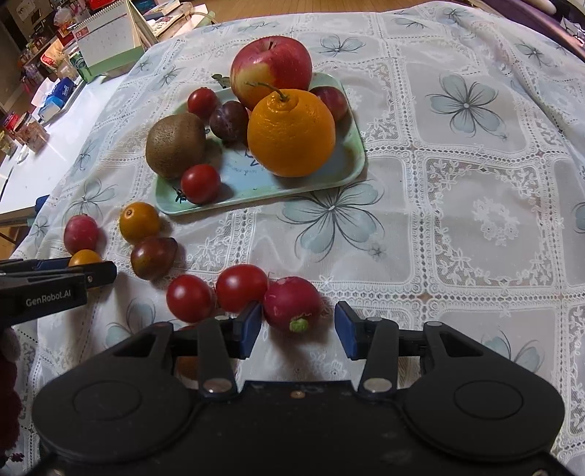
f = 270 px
Q: To narrow the gap between the red radish and the dark tomato located at (151, 257) by nudging only the dark tomato located at (151, 257), which side of the dark tomato located at (151, 257) do you touch, left or right, in the camera's view?
A: left
Q: Pushing it away from the image centre, which direction does the dark tomato located at (151, 257) go: right or left?
A: left
